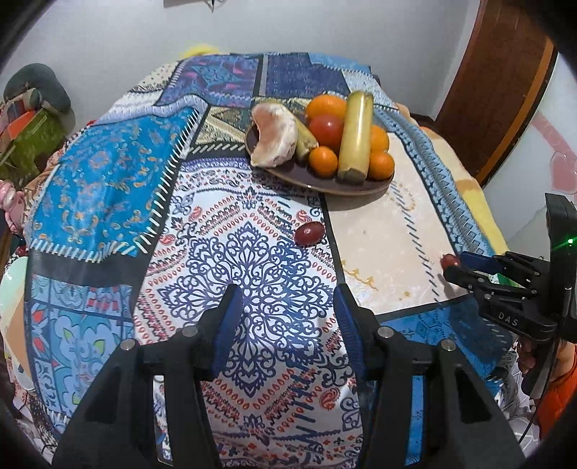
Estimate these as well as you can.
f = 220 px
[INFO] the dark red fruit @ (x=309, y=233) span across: 3 cm
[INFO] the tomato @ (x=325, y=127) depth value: 24 cm
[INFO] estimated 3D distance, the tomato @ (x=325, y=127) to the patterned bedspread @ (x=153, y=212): 21 cm
